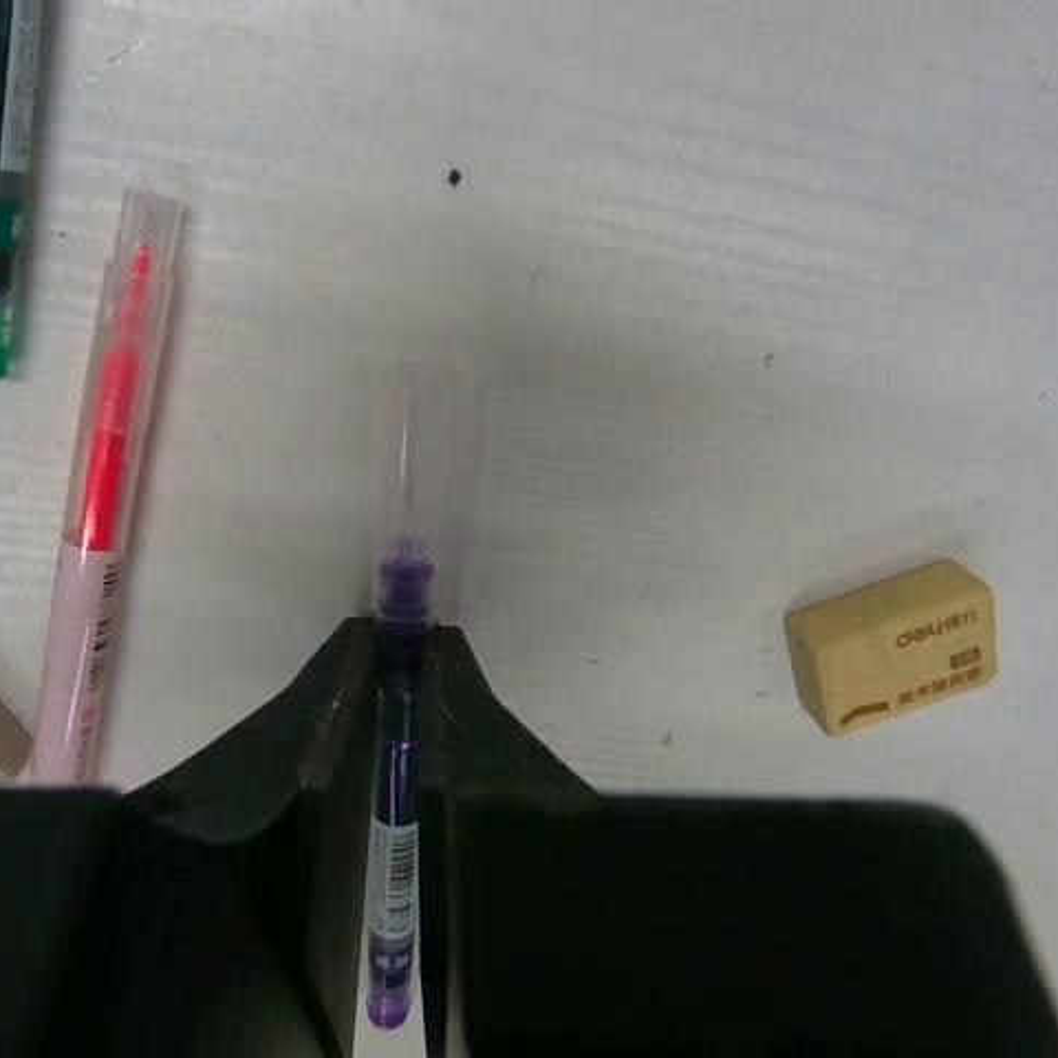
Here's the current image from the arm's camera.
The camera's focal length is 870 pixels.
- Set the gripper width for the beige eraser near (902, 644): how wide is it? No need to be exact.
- 2 centimeters
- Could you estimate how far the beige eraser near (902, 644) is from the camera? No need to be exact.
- 15 centimeters
